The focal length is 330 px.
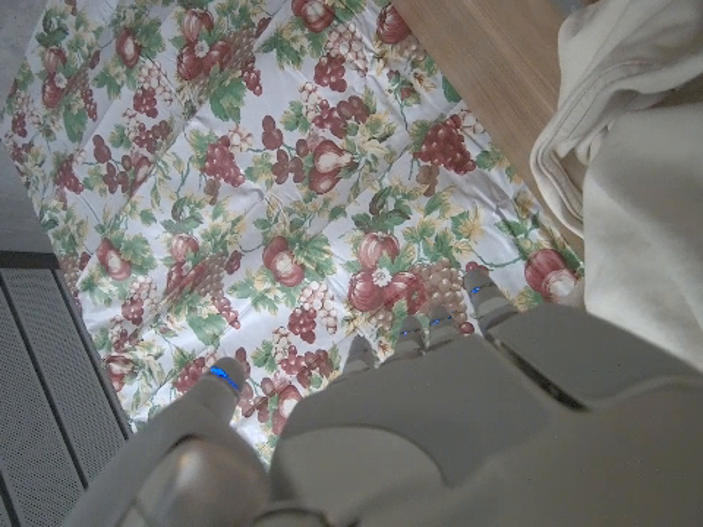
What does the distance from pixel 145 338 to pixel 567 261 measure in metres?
0.745

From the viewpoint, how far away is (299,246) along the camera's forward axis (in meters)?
0.538

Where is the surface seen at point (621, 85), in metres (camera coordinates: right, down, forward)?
(0.113, -0.069, 0.148)

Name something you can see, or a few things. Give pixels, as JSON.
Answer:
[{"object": "jacket", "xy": [686, 220]}]

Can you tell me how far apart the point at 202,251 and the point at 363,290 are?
1.123 feet

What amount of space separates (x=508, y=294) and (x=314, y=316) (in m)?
0.304

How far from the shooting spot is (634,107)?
17.0 cm

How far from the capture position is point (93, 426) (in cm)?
106.1

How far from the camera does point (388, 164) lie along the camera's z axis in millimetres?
530

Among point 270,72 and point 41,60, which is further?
point 41,60

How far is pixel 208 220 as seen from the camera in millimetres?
632

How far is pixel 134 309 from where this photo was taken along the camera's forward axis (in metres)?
0.672

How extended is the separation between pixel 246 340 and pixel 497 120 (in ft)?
1.668

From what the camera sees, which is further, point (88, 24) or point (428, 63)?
point (88, 24)

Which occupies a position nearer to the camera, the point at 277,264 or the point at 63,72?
the point at 277,264

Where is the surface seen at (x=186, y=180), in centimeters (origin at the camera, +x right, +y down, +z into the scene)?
(-32.8, -15.0, 62.7)

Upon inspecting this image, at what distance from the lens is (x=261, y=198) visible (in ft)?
1.997

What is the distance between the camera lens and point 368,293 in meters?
0.539
